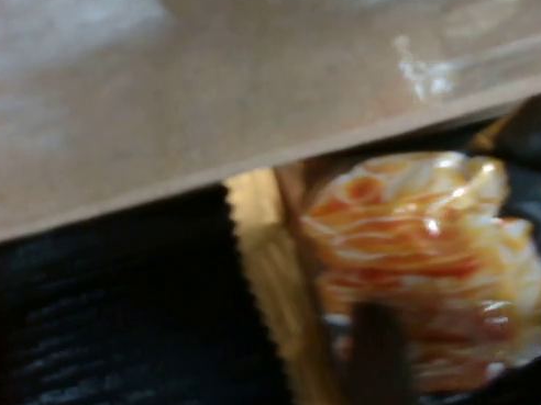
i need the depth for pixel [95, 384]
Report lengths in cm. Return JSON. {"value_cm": 12.2}
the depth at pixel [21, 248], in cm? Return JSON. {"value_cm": 12.6}
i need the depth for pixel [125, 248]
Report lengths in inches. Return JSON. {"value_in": 5.1}
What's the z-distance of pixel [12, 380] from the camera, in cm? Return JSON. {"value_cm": 12.0}
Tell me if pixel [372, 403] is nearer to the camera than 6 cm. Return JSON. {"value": false}
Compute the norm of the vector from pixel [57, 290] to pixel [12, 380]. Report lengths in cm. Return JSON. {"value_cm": 1.8}
